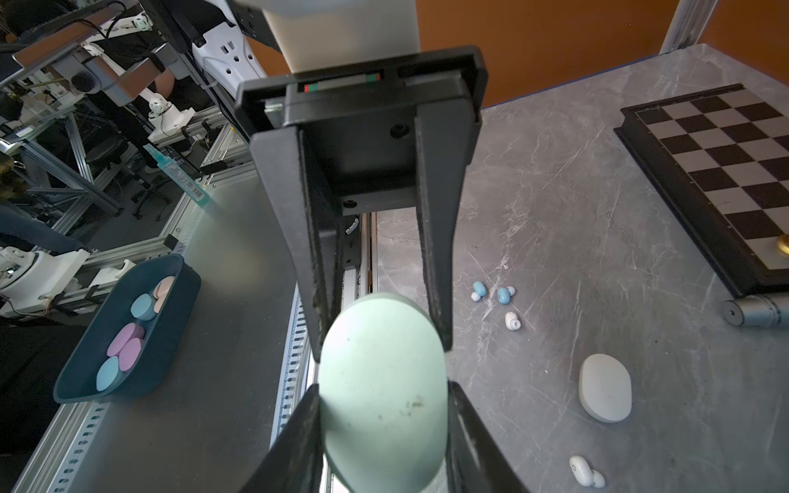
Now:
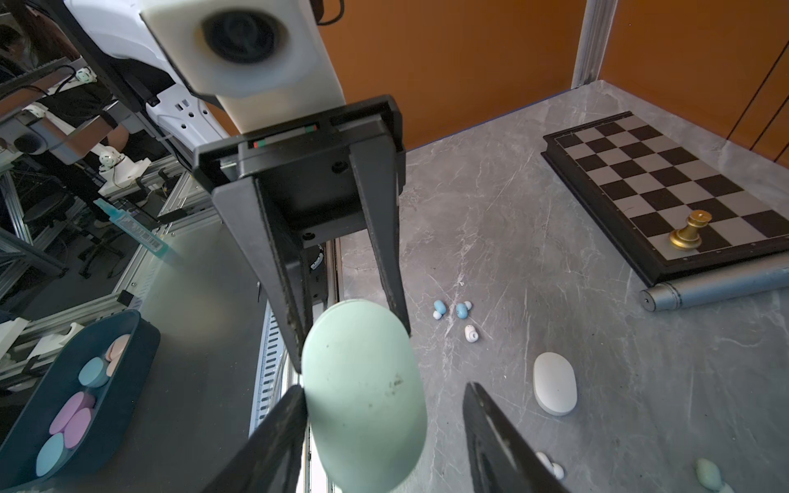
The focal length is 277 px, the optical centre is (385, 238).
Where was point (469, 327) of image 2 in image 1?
[510, 314]
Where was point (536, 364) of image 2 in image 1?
[585, 364]
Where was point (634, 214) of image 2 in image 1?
[731, 210]
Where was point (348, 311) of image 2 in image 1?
moved
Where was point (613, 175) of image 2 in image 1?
[708, 161]
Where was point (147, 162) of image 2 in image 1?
[191, 111]
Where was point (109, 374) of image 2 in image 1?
[156, 310]
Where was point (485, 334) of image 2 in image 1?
[527, 323]
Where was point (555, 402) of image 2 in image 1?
[603, 408]
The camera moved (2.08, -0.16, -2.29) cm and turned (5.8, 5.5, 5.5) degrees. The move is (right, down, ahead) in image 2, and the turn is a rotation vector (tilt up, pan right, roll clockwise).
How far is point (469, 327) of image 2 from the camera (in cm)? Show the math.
Match in image 1: (510, 314)
Lens distortion: small
Corrected for the turn = (510, 314) rotated by (-5.8, -5.5, -5.5) degrees = (490, 330)
Parallax in x = 490 - 469 = 21 px
Pixels from centre = 490 - 385 = 105 px
Depth = (focal length × move right - pixels from centre × move ahead) / parallax = (277 × 2.08 - 105 × (-2.29)) / 21 = (576.16 - (-240.45)) / 21 = 816.61 / 21 = 38.9 cm
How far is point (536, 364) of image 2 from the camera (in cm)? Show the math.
Match in image 1: (585, 364)
Lens distortion: small
Corrected for the turn = (585, 364) rotated by (-5.8, -5.5, -5.5) degrees = (567, 371)
Parallax in x = 567 - 536 = 31 px
Pixels from centre = 567 - 385 = 182 px
Depth = (focal length × move right - pixels from centre × move ahead) / parallax = (277 × 2.08 - 182 × (-2.29)) / 31 = (576.16 - (-416.78)) / 31 = 992.94 / 31 = 32.0 cm
